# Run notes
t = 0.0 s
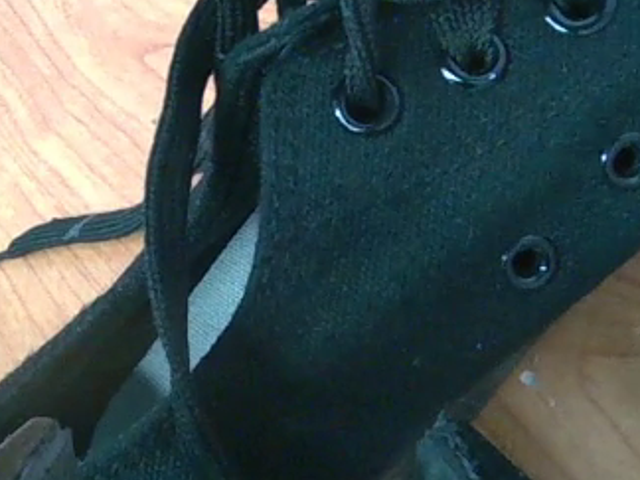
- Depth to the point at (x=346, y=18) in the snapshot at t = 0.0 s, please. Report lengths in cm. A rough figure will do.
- about 11 centimetres
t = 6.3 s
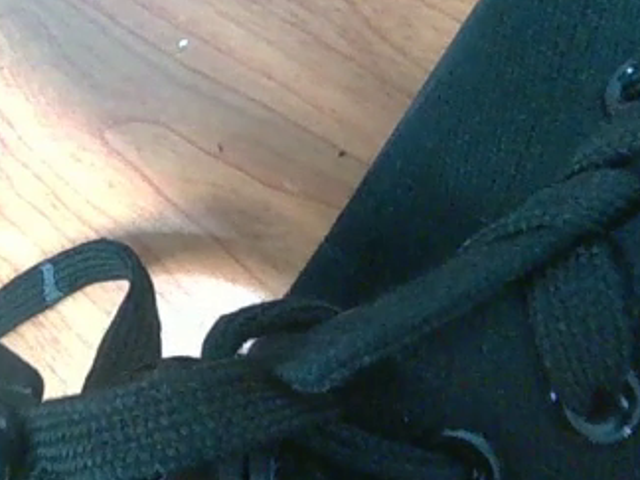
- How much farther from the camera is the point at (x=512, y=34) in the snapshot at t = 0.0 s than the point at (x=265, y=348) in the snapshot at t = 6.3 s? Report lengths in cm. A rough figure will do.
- 2 centimetres
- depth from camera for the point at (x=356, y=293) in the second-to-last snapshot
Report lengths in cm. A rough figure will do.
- about 11 centimetres
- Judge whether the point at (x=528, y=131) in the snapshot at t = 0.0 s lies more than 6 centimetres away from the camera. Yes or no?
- yes
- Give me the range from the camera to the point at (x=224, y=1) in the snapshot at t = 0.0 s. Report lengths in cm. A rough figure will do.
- about 11 centimetres
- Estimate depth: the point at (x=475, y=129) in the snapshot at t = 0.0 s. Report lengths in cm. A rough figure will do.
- about 11 centimetres
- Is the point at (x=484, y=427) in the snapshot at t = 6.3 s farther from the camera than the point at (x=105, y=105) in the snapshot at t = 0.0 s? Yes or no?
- no
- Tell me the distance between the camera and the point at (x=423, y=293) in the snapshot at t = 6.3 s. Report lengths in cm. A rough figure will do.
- about 9 centimetres
